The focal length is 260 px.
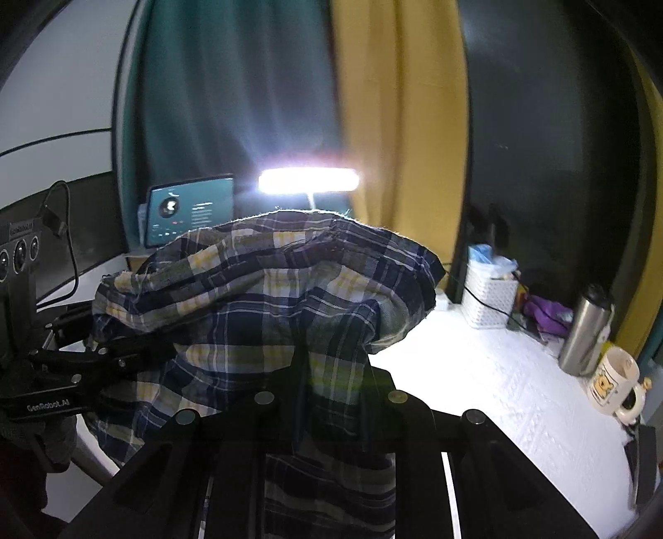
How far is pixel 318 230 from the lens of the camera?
11.2 cm

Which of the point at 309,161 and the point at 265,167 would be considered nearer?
the point at 309,161

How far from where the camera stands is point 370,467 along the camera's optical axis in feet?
0.26

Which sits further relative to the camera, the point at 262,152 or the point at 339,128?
the point at 262,152

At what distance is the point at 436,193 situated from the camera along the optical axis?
1.579 ft

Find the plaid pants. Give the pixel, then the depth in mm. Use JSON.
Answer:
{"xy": [265, 314], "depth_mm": 108}

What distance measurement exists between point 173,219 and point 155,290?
20.87 inches

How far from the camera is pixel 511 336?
43.3cm

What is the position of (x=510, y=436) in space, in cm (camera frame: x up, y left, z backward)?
(-20.6, -24.6, -23.4)

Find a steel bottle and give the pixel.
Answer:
(586,331)

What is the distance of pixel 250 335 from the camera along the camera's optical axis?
110 mm

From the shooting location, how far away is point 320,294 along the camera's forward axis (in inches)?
4.08

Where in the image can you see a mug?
(613,383)

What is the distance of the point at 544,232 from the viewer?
47.2 cm

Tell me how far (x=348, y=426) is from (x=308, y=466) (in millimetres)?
28

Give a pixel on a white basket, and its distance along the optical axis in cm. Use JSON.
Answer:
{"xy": [489, 297], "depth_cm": 45.4}

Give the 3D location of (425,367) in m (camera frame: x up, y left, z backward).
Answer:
(-0.139, -0.161, -0.391)

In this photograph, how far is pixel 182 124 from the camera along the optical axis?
508mm

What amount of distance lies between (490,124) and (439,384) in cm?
57.2

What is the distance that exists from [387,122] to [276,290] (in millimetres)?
495
